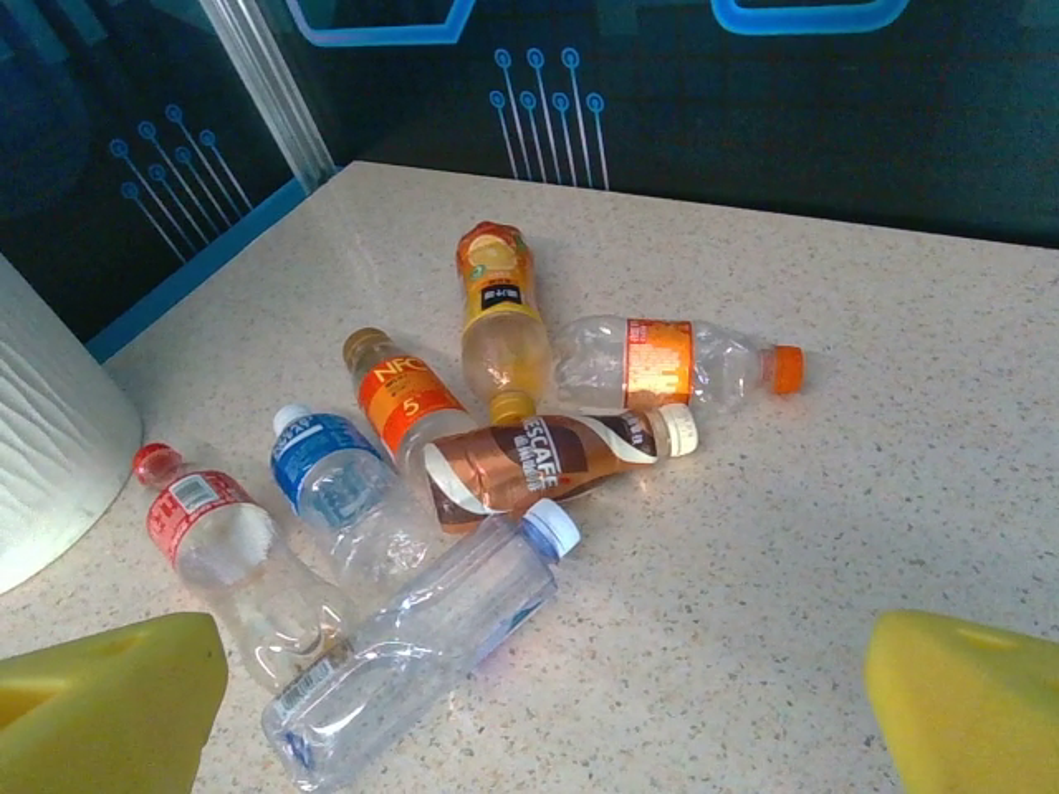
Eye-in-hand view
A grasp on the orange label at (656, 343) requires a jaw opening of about 3.9 cm.
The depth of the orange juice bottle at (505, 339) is 43.8 cm.
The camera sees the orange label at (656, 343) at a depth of 40.3 cm.
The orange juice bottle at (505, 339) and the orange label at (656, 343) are 10.1 cm apart.
